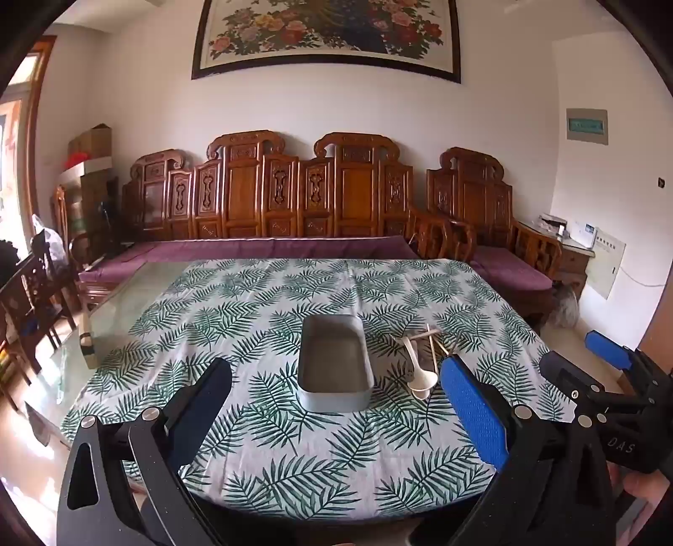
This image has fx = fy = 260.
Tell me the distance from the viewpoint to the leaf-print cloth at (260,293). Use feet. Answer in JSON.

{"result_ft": 2.3}

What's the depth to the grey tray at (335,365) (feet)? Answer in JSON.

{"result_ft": 1.6}

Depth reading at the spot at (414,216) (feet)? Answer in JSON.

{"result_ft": 4.7}

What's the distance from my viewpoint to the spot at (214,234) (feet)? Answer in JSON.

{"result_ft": 5.0}

